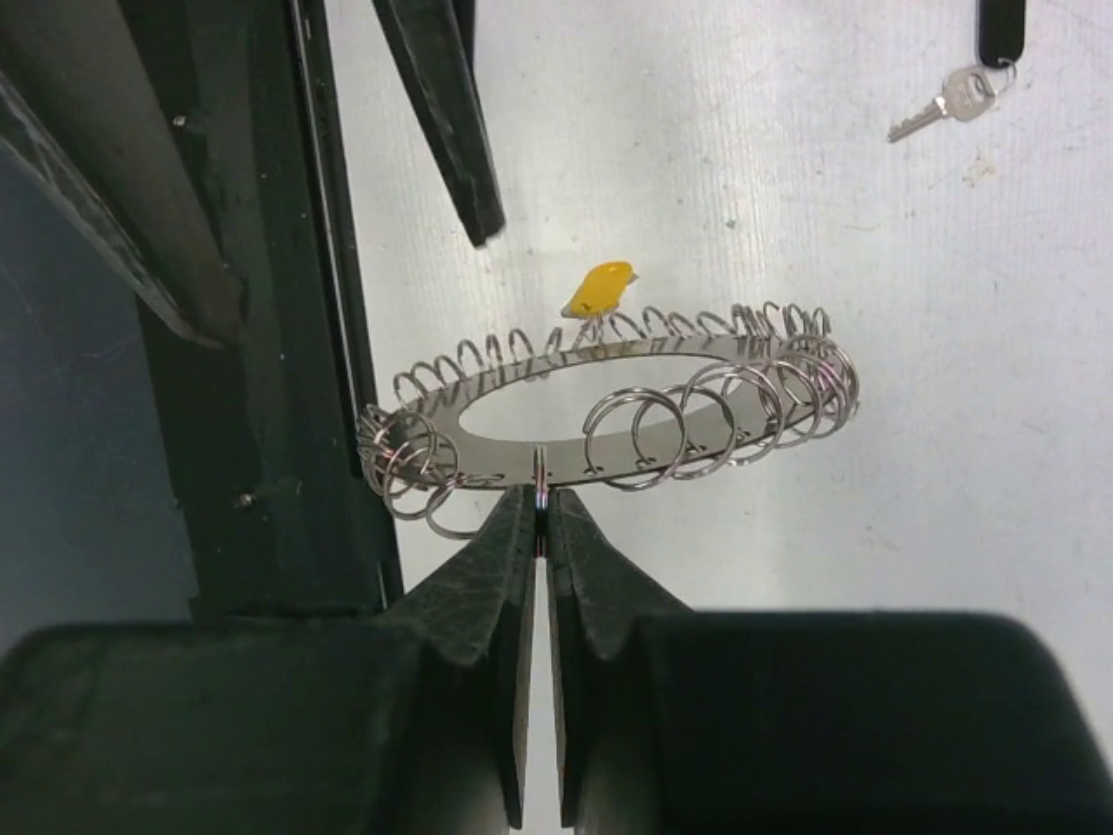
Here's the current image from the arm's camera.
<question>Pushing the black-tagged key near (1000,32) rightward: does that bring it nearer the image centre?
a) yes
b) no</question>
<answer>b) no</answer>
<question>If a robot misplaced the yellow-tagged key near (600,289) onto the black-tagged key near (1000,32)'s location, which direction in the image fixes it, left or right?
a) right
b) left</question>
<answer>b) left</answer>
